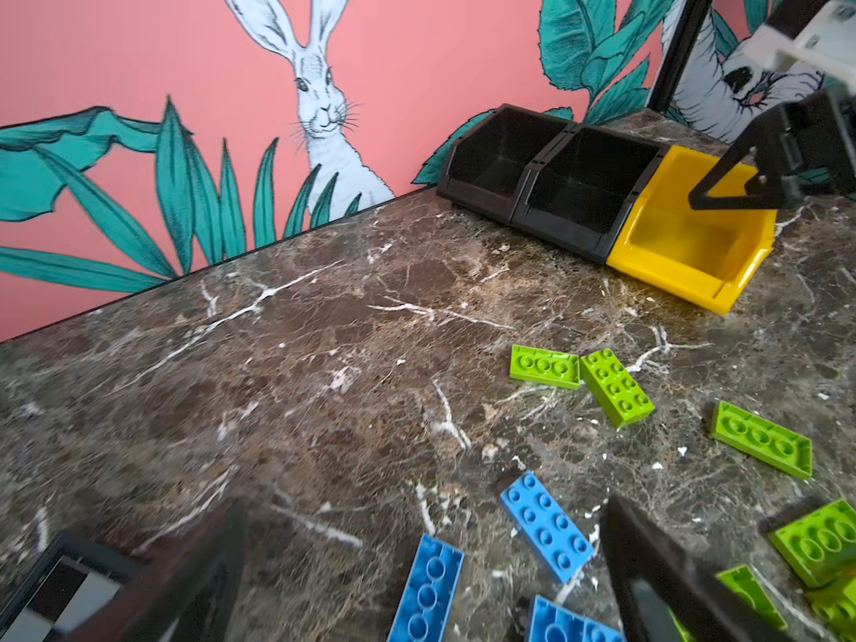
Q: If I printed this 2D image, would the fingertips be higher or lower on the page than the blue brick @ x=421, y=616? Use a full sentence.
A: In the 2D image, the fingertips appear higher than the blue brick @ x=421, y=616.
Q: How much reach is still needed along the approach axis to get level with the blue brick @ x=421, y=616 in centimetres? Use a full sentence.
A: Looking down the gripper's axis, the fingertips are behind the blue brick @ x=421, y=616 by 6 cm.
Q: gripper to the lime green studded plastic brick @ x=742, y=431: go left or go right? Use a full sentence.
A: Relative to my fingers, the lime green studded plastic brick @ x=742, y=431 is on my right.
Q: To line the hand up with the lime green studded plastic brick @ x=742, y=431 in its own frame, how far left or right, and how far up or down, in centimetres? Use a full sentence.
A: In the tool frame, pointing the fingers straight at the lime green studded plastic brick @ x=742, y=431 calls for a shift of 28 cm right and 13 cm down.
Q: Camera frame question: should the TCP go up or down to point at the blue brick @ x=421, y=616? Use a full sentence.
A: In the gripper's camera frame, the direction toward the blue brick @ x=421, y=616 is down.
